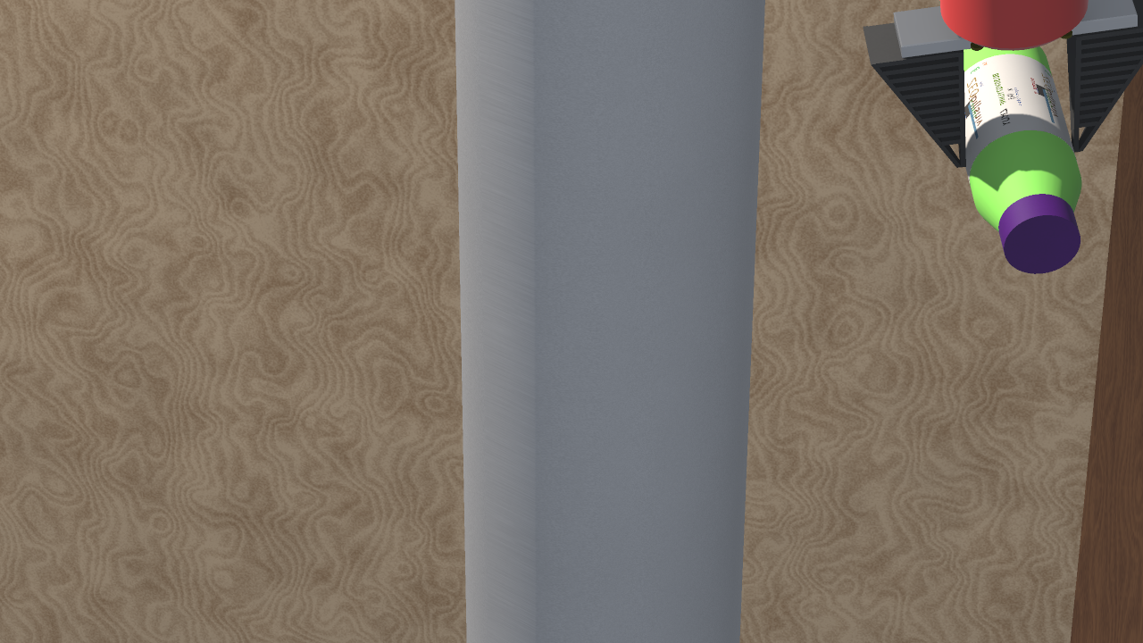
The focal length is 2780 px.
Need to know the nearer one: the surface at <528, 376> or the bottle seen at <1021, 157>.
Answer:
The surface at <528, 376>.
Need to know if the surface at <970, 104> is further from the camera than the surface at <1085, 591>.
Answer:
No.
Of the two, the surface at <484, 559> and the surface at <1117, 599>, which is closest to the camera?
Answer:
The surface at <484, 559>.
